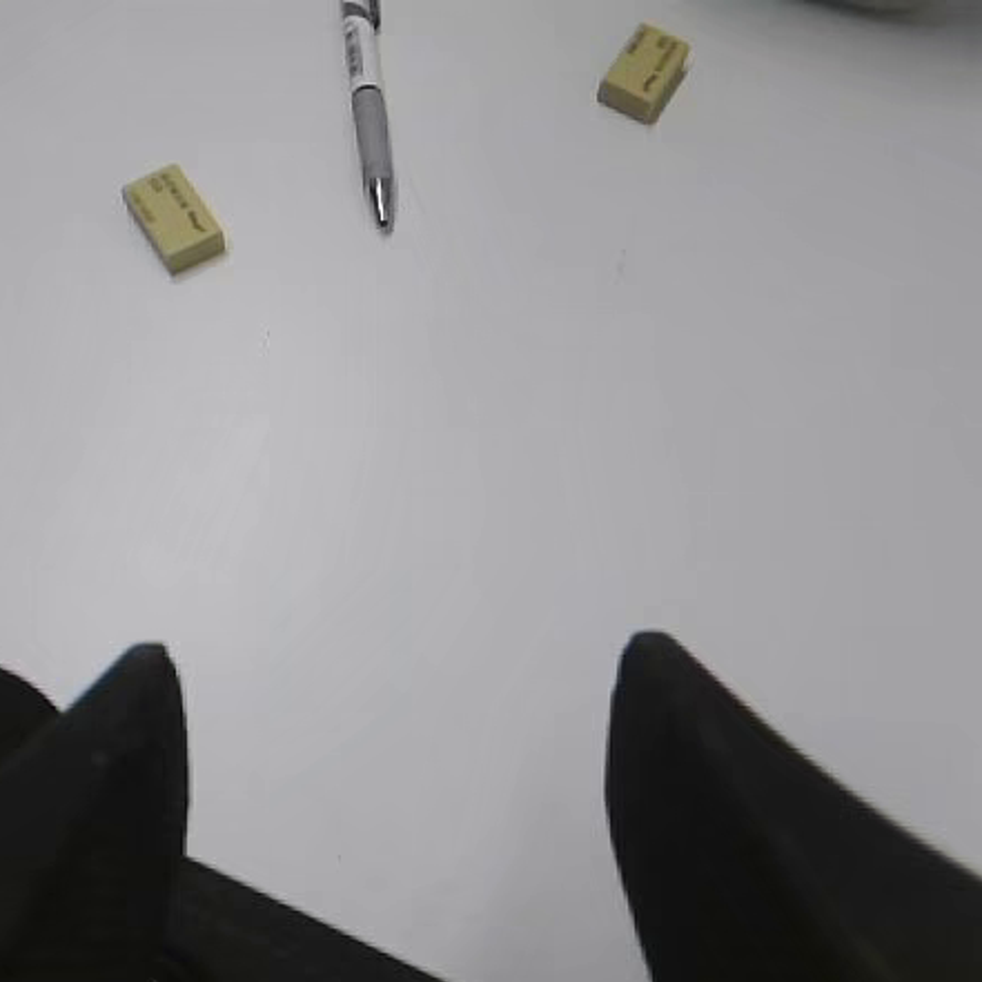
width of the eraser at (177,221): 2.1 cm
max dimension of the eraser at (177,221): 3.3 cm
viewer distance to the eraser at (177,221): 36.1 cm
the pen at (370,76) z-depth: 39.0 cm
